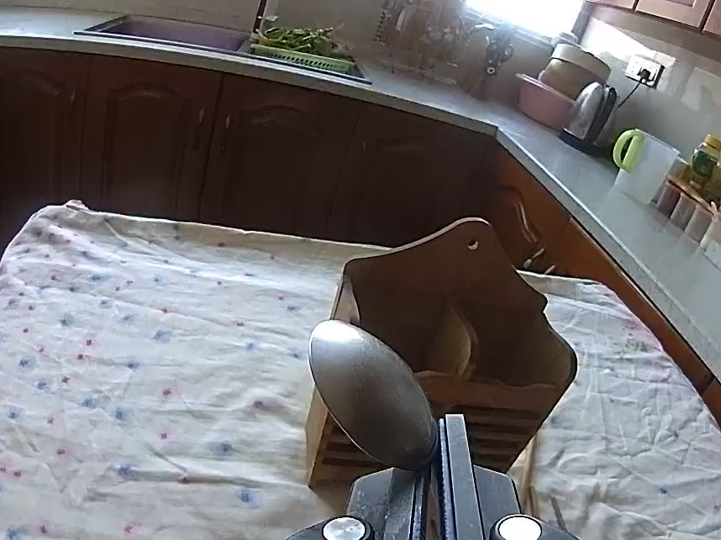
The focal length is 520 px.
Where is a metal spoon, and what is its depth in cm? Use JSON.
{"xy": [372, 399], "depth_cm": 9.2}
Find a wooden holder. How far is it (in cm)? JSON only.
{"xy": [452, 336], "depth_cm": 31.8}
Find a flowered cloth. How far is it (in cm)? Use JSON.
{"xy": [116, 353], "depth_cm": 35.4}
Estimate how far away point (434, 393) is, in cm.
29.7
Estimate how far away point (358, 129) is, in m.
1.252
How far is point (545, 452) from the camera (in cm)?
43.4
